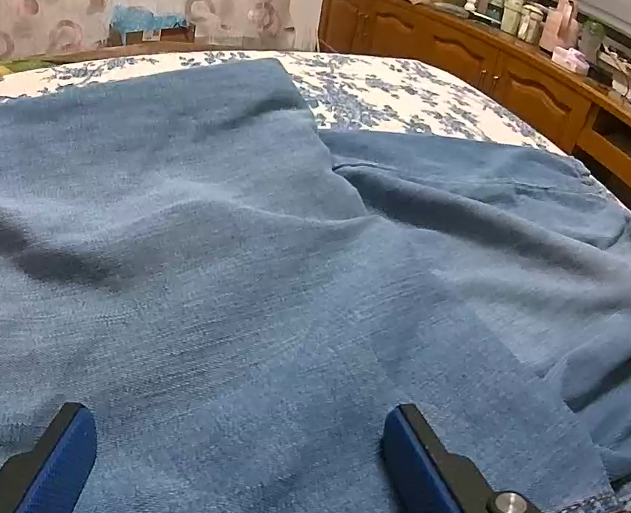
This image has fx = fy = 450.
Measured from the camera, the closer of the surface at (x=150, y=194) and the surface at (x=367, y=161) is the surface at (x=150, y=194).
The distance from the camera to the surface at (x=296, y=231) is 6.5 inches.
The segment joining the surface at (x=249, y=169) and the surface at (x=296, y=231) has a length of 1.4 inches.
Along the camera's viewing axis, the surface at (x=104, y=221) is 5.6 inches out.
